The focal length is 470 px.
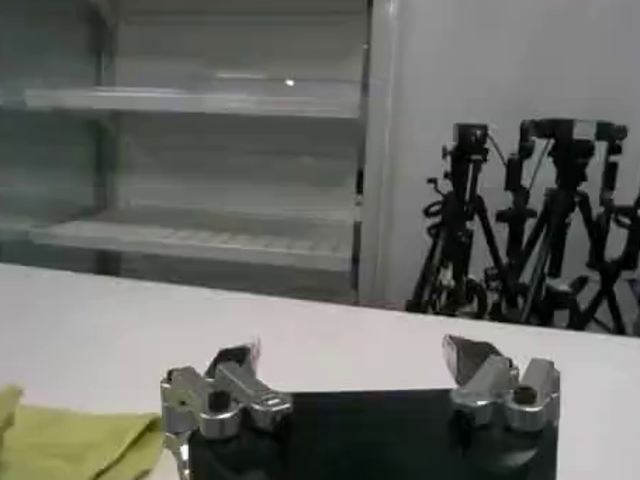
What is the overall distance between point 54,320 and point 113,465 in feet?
1.044

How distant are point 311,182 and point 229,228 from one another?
0.992 ft

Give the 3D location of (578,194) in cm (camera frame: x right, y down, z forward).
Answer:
(66.0, -11.5, 115.0)

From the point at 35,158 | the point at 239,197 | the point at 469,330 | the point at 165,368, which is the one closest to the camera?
the point at 165,368

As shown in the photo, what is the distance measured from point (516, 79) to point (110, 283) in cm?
136.1

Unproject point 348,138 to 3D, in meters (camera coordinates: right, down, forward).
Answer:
(0.089, -0.314, 1.456)

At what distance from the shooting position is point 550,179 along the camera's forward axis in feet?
4.721

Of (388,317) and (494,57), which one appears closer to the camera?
(388,317)

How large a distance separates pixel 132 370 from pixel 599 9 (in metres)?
1.638

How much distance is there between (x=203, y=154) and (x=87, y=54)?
1.525 feet

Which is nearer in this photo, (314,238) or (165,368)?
(165,368)

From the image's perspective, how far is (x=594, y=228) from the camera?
1203mm

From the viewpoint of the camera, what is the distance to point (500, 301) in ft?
4.026

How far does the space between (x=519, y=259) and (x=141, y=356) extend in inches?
39.27

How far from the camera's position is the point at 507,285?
1180 millimetres

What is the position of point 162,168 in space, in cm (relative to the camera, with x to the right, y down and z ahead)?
(-53.4, -24.3, 162.2)

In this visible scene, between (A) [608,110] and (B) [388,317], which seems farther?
(A) [608,110]

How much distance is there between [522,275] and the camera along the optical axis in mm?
1202

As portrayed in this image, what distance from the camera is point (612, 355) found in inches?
20.58

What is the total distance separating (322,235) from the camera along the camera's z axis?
1.371 metres

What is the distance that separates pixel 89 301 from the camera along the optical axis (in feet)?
2.147

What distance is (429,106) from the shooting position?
60.92 inches

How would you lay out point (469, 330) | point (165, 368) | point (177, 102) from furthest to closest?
point (177, 102)
point (469, 330)
point (165, 368)
